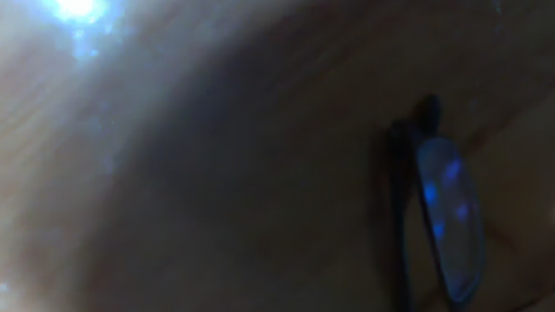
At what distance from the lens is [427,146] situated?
8.59 inches

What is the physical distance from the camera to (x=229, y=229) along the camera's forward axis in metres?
0.221

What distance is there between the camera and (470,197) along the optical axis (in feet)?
0.740

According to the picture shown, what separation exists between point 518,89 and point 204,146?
0.313 feet

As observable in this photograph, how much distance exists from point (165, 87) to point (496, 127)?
0.099 metres

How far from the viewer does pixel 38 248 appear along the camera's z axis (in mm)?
216

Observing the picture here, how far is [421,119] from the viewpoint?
0.219m

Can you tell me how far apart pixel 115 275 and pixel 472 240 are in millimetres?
108

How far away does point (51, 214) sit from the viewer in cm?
21.5

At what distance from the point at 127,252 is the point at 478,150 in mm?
109

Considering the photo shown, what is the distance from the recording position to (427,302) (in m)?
0.232

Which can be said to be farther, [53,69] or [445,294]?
[445,294]

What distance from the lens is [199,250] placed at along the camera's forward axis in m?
0.221

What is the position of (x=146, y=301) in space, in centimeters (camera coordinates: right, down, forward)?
(-3.8, 4.3, 22.3)

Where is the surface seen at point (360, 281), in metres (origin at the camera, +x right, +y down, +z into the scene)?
(0.026, 0.039, 0.228)

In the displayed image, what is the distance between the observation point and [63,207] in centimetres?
21.5

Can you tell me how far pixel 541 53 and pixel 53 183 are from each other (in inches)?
5.77

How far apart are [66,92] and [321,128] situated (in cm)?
7.1

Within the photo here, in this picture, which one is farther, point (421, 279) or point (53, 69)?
point (421, 279)

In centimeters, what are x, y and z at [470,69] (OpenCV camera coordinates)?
(5.7, -2.6, 21.8)

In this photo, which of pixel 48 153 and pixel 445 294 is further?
pixel 445 294
